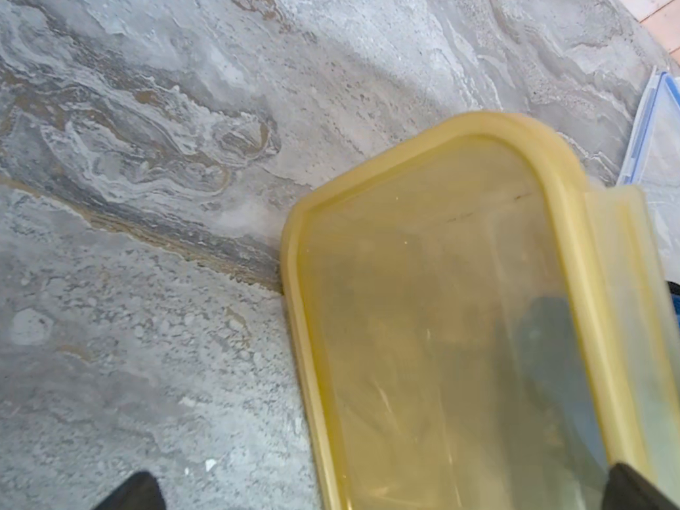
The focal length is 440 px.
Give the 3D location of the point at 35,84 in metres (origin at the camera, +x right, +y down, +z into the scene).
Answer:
(-0.100, -0.054, 0.156)

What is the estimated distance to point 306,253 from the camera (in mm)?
176

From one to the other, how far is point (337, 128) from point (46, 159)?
11.4 centimetres

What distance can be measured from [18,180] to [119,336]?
5.5 cm

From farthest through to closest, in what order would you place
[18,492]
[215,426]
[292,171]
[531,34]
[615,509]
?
1. [531,34]
2. [292,171]
3. [215,426]
4. [18,492]
5. [615,509]

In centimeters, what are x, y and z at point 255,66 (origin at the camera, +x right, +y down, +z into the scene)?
(-3.6, -7.8, 19.6)

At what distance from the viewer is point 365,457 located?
0.548 feet

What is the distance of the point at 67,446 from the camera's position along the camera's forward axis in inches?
5.71

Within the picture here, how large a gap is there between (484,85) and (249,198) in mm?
177

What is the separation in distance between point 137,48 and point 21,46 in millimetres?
35

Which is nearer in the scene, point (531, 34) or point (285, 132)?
point (285, 132)

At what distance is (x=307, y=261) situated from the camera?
176mm

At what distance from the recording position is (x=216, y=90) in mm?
186

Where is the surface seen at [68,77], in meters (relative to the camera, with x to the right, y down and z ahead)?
(-0.092, -0.058, 0.161)

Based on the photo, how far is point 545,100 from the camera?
306mm

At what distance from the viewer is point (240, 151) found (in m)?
0.187

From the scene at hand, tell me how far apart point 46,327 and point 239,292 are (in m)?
0.060

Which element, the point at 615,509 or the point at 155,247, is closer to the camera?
the point at 615,509

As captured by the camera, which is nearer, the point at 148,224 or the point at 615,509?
the point at 615,509

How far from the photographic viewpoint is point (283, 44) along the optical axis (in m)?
0.205

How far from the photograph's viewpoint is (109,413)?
151 mm

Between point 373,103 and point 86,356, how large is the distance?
0.160 meters

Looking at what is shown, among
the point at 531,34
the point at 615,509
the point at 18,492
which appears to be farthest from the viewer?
the point at 531,34
